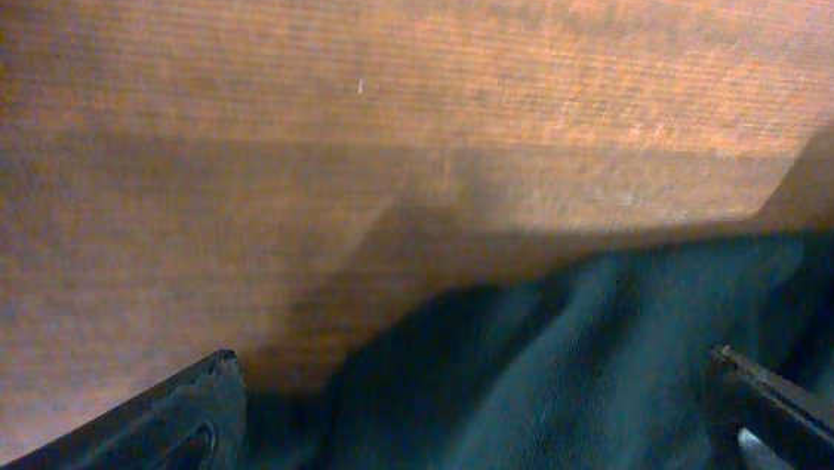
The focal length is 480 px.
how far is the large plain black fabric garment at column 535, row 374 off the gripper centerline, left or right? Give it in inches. Something like 0.7 in right.
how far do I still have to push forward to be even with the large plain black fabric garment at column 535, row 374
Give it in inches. 1.0 in.
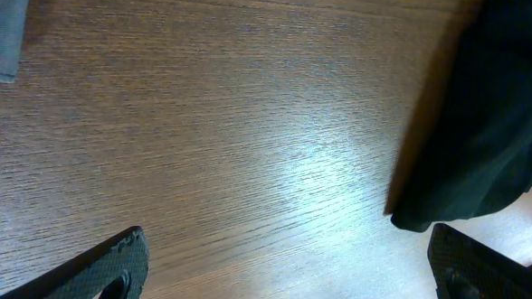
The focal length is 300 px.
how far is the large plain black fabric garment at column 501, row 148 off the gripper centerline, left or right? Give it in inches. Something like 7.0 in right.
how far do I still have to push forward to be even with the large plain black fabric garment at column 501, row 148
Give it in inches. 5.7 in.
